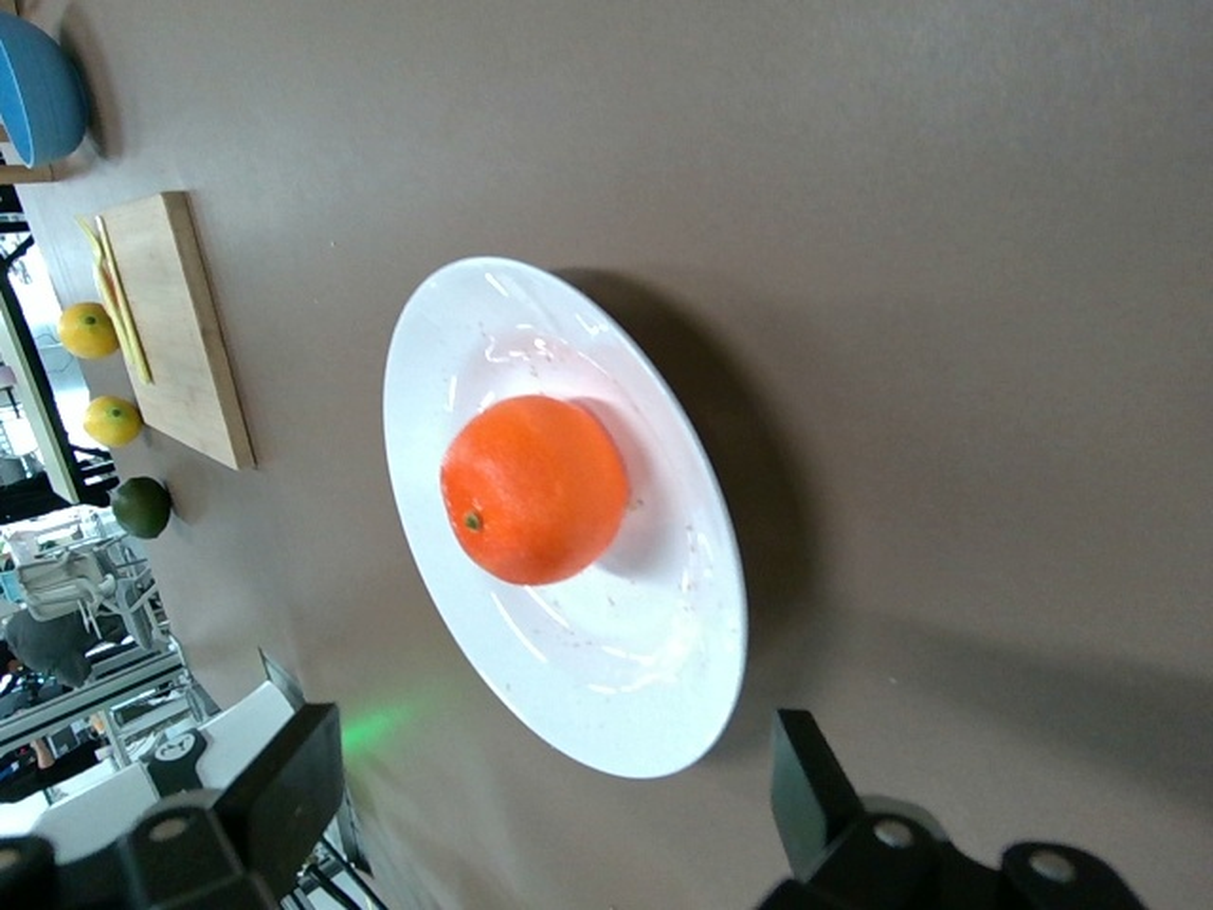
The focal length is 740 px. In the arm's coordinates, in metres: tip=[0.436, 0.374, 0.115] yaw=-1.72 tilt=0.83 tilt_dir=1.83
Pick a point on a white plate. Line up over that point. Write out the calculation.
White plate: pixel (616, 658)
Where the gripper would land: (830, 537)
Offset right in the image ≈ -0.086 m
Offset up in the image ≈ -0.090 m
Image right, in the arm's axes = (cos(yaw), sin(yaw)) = (cos(-1.72), sin(-1.72)) = (-0.149, -0.989)
Image up, in the arm's axes = (-sin(yaw), cos(yaw)) = (0.989, -0.149)
Move = offset right × image right + offset up × image up = -0.086 × (-0.149, -0.989) + (-0.090) × (0.989, -0.149) = (-0.076, 0.098) m
Target = tip + move = (0.436, 0.374) + (-0.076, 0.098) = (0.360, 0.472) m
Distance to move = √((-0.076)² + 0.098²) = 0.124 m
Lined up before the move (within 0.02 m)? 0.124 ≥ 0.02, so no
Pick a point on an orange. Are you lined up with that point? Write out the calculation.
Orange: pixel (533, 469)
Where the gripper would land: (830, 537)
Offset right in the image ≈ -0.089 m
Offset up in the image ≈ 0.013 m
Image right, in the arm's axes = (cos(yaw), sin(yaw)) = (cos(-1.72), sin(-1.72)) = (-0.149, -0.989)
Image up, in the arm's axes = (-sin(yaw), cos(yaw)) = (0.989, -0.149)
Move = offset right × image right + offset up × image up = -0.089 × (-0.149, -0.989) + 0.013 × (0.989, -0.149) = (0.026, 0.086) m
Target = tip + move = (0.436, 0.374) + (0.026, 0.086) = (0.462, 0.460) m
Distance to move = √(0.026² + 0.086²) = 0.090 m
Lined up (within 0.02 m)? 0.090 ≥ 0.02, so no
